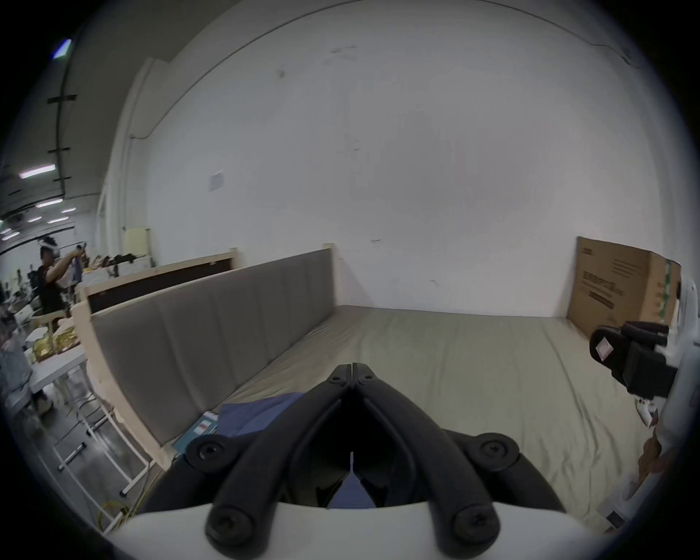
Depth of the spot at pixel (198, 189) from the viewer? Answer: The camera is 61.1 in from the spot at pixel (198, 189).
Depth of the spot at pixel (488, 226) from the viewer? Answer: The camera is 35.8 in from the spot at pixel (488, 226).
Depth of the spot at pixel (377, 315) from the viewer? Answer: The camera is 43.4 in from the spot at pixel (377, 315).
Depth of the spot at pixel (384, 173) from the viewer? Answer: The camera is 40.4 in from the spot at pixel (384, 173).
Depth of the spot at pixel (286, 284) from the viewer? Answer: The camera is 30.9 in from the spot at pixel (286, 284).
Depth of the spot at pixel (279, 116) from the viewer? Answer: The camera is 44.2 in from the spot at pixel (279, 116).
